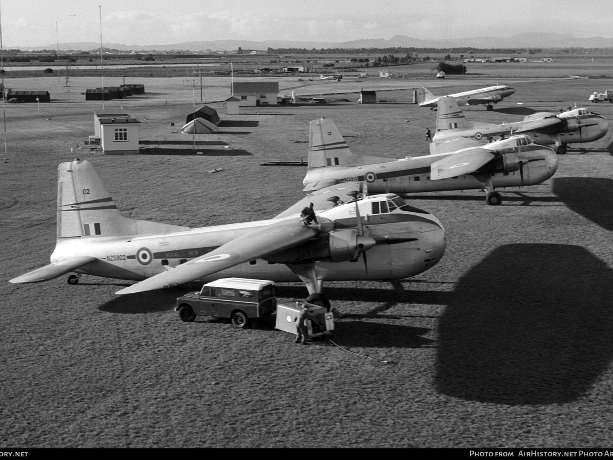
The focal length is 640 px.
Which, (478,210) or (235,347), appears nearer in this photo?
(235,347)

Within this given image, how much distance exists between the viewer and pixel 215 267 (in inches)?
797

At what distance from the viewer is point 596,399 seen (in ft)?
56.2

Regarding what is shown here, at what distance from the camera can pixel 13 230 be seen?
1383 inches

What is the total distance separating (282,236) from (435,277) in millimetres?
8334

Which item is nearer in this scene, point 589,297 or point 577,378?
point 577,378

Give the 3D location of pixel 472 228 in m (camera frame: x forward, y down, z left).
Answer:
(35.18, -0.06, -9.13)

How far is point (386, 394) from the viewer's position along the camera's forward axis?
1753cm

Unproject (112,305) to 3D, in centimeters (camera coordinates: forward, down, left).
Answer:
(2448, 290, 746)

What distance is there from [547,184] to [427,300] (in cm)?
2647

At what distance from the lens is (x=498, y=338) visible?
69.4ft

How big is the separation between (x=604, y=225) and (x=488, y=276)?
1255 cm

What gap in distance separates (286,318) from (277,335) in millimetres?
654

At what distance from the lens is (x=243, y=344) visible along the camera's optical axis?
21.1m

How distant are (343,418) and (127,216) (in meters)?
25.3

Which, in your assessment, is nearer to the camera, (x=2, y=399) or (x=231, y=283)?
(x=2, y=399)

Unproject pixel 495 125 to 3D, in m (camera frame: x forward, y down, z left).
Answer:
(53.73, -8.75, -15.89)

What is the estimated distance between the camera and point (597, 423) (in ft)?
52.1

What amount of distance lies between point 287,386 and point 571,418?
749 centimetres

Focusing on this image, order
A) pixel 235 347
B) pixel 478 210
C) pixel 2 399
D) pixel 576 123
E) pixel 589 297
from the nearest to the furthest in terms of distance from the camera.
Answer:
pixel 2 399 < pixel 235 347 < pixel 589 297 < pixel 478 210 < pixel 576 123

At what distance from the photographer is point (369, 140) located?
6942 cm

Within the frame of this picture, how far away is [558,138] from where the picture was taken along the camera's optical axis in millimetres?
58616

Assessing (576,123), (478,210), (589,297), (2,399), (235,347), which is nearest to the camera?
(2,399)
